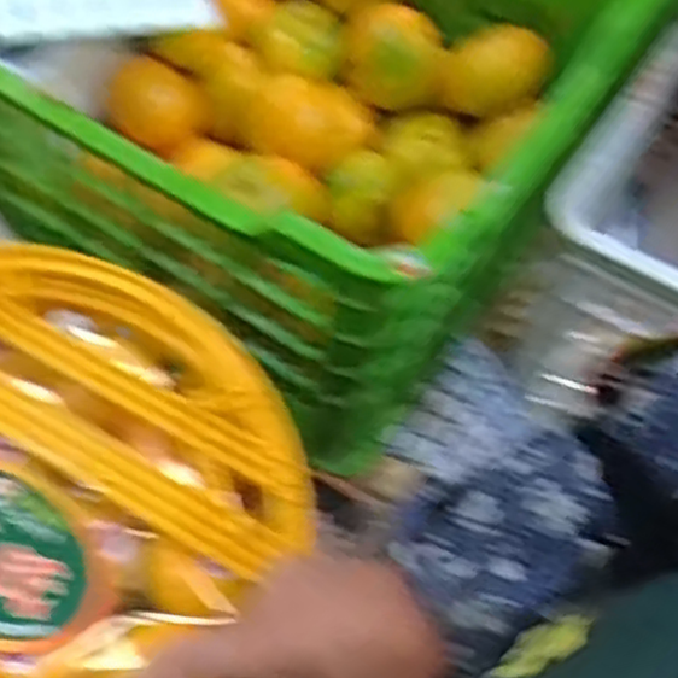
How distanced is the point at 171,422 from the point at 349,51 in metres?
0.401

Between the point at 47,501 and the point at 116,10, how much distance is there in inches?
14.11

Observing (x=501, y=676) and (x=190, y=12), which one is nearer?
(x=501, y=676)

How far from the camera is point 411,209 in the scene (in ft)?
2.260

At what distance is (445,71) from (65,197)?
0.297 m

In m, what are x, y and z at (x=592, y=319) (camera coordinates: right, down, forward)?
(0.177, -0.010, 0.679)

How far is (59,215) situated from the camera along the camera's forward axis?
26.94 inches

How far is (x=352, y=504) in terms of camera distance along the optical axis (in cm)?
67.8

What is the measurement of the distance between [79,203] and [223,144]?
12.7 centimetres

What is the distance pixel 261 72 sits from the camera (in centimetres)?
72.0

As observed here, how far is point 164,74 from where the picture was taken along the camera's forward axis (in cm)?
68.8

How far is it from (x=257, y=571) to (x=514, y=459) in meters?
0.140

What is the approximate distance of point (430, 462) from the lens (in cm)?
71.7

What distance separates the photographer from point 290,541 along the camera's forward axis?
428 mm

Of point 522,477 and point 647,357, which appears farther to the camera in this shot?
point 647,357

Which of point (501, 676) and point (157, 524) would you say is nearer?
point (501, 676)

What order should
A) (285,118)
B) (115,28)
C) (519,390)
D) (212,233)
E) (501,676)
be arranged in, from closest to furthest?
(501,676), (212,233), (115,28), (285,118), (519,390)

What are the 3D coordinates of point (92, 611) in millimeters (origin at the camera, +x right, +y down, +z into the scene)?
(-122, 135, 424)

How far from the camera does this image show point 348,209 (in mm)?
685

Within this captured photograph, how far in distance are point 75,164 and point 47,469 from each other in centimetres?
24.5

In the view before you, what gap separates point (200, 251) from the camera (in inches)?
23.32

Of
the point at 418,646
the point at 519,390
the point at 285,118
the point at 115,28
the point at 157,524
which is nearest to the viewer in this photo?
the point at 418,646

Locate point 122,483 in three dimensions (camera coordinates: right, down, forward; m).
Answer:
(-0.110, 0.073, 0.444)
